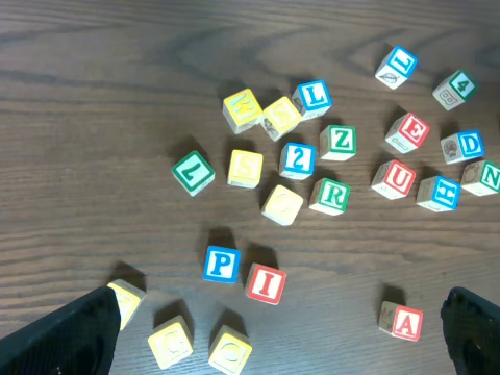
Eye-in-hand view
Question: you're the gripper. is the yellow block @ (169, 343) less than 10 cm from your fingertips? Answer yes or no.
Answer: no

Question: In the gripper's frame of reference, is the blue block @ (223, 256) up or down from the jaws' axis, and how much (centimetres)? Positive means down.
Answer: 12.2

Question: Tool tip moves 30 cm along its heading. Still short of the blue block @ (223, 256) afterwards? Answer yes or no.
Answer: no

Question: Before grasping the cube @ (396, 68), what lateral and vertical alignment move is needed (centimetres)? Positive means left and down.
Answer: -13.4, -2.6

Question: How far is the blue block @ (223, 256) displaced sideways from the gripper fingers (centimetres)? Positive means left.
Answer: 4.9

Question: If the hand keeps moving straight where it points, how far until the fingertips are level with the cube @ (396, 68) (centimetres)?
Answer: 32.9

